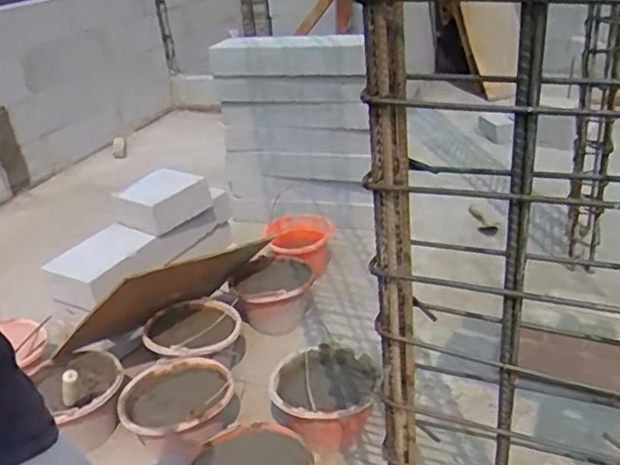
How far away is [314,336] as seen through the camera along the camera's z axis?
5.874 feet

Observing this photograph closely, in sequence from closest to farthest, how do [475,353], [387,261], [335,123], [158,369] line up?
1. [387,261]
2. [158,369]
3. [475,353]
4. [335,123]

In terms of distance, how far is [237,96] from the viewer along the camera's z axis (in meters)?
2.382

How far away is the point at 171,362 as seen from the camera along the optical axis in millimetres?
1501

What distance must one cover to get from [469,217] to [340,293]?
0.672 meters

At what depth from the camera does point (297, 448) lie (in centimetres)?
123.9

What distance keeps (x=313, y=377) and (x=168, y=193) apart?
70.2 cm

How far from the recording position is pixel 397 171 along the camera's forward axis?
728mm

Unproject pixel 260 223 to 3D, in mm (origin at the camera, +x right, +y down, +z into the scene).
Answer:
(-193, -34, 2415)

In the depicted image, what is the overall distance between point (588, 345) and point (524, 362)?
212 mm

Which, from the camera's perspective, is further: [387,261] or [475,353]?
[475,353]

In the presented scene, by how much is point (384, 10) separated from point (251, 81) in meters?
1.787

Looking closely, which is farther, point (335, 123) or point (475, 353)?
point (335, 123)

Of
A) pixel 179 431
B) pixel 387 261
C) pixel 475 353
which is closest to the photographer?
pixel 387 261

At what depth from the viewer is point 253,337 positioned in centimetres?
183.5

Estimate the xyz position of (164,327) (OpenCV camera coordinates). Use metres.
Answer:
(-0.383, 0.250, 1.612)

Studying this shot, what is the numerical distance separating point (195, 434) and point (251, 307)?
47.3 centimetres

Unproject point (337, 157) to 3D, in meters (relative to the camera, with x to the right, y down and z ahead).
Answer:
(0.102, -0.278, 2.255)

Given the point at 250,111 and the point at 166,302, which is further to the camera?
the point at 250,111

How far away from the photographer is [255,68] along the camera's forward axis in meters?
2.374

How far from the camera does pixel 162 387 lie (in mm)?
1466

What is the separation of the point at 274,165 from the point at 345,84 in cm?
50.5

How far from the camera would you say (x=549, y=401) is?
1421 mm
